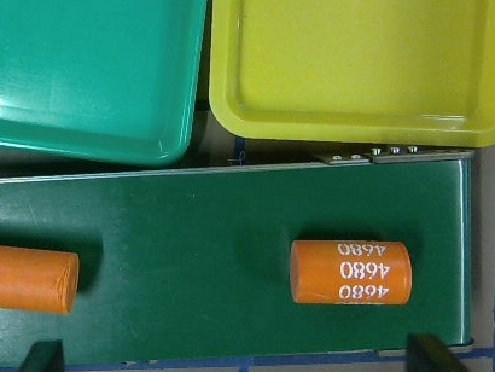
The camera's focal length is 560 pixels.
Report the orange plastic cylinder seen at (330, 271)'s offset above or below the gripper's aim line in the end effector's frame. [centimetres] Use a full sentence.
In gripper coordinates, the vertical correction needed to align with the orange plastic cylinder seen at (330, 271) is 6.0 cm down.
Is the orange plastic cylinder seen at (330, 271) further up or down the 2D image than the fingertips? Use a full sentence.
The orange plastic cylinder seen at (330, 271) is further up in the 2D image.
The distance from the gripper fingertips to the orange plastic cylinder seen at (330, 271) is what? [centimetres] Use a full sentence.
From the end effector fingertips to the orange plastic cylinder seen at (330, 271) it is 26.8 cm.
